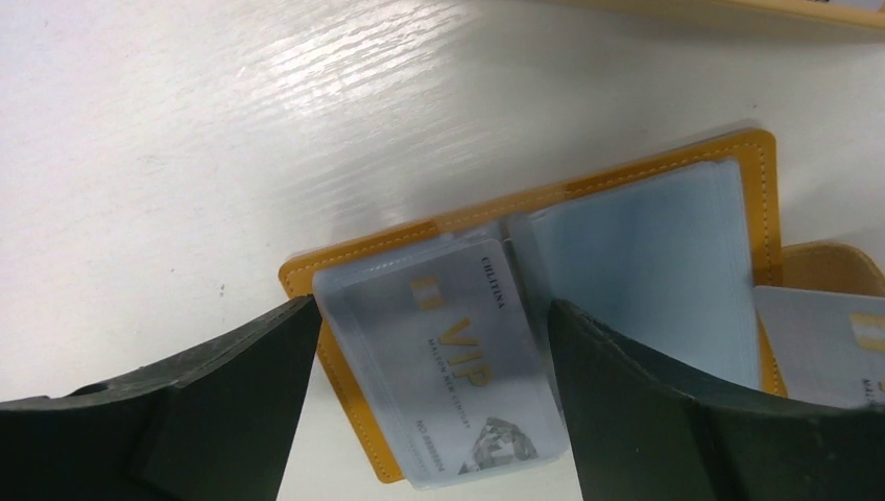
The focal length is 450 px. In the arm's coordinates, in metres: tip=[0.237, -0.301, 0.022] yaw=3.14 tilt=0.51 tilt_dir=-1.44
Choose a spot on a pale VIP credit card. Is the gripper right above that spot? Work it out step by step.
Pale VIP credit card: pixel (425, 313)
Going straight down, the gripper lands at: (434, 306)
Offset right in the image ≈ -0.003 m
Offset up in the image ≈ -0.002 m
Image right, in the arm's axes = (cos(yaw), sin(yaw)) = (cos(3.14), sin(3.14)) = (-1.000, 0.002)
Image up, in the arm's axes = (-sin(yaw), cos(yaw)) = (-0.002, -1.000)
Move = offset right × image right + offset up × image up = -0.003 × (-1.000, 0.002) + (-0.002) × (-0.002, -1.000) = (0.003, 0.002) m
New position = tip + move = (0.237, -0.301) + (0.003, 0.002) = (0.240, -0.299) m
Length of the move = √(0.003² + 0.002²) = 0.004 m
Lined up (within 0.02 m)? 0.004 < 0.02, so yes
